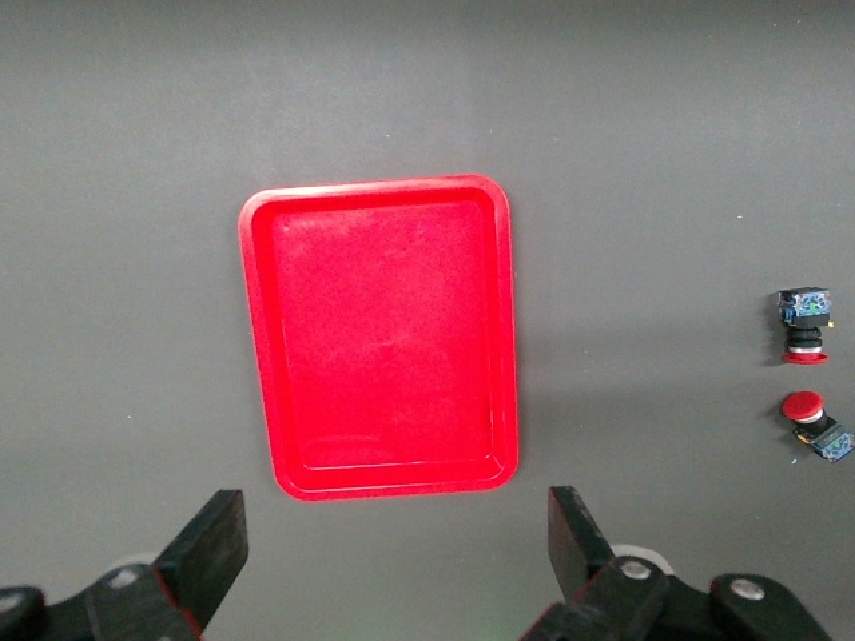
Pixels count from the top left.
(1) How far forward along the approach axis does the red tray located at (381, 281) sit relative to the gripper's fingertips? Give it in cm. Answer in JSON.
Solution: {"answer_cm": 38.5}
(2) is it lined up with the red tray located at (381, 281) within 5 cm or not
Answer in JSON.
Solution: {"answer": false}
